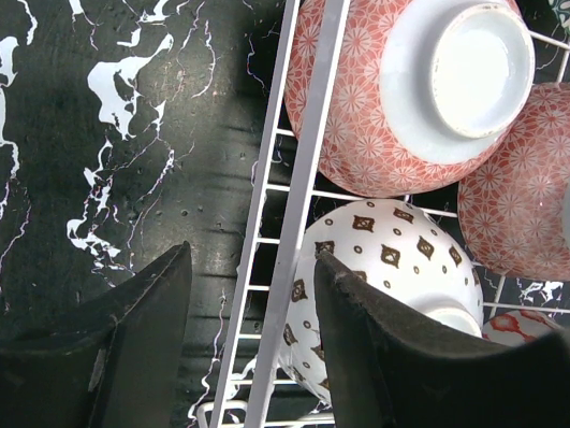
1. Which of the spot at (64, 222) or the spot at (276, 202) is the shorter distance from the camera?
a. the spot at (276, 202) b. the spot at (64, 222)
b
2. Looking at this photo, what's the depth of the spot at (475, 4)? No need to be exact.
6 in.
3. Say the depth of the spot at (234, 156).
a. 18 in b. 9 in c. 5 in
b
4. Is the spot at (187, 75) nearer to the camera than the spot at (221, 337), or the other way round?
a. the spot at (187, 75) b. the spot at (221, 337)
a
